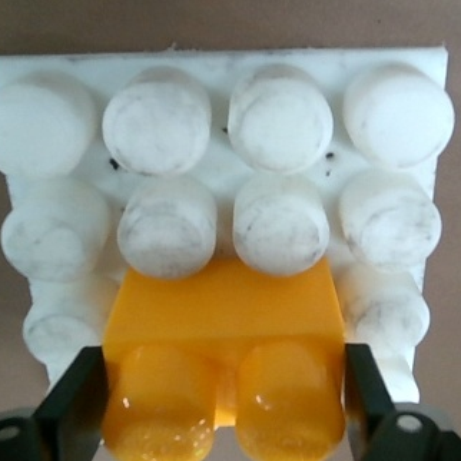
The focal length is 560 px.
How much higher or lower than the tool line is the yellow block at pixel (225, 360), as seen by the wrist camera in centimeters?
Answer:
Up by 1.2 cm.
